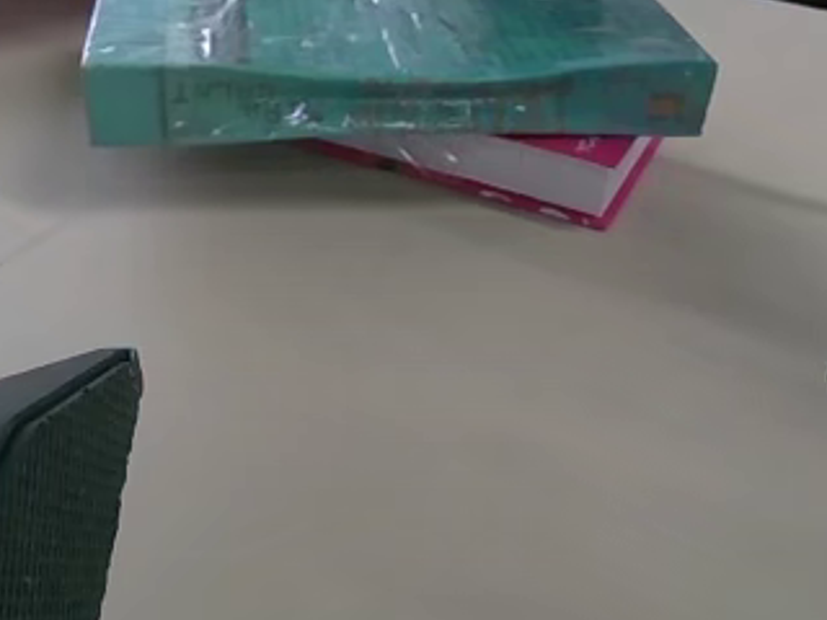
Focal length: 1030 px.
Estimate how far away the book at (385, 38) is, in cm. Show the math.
True size ≈ 22.0 cm
Edge pixels: (89, 38), (688, 38)
Size in the image = 688 - 89 = 599 px
Distance = focal length × true size / size in the image = 1030 × 22.0 / 599 = 37.8 cm
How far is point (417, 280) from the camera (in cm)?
35.5
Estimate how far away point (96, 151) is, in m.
0.423
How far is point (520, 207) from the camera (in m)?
0.401
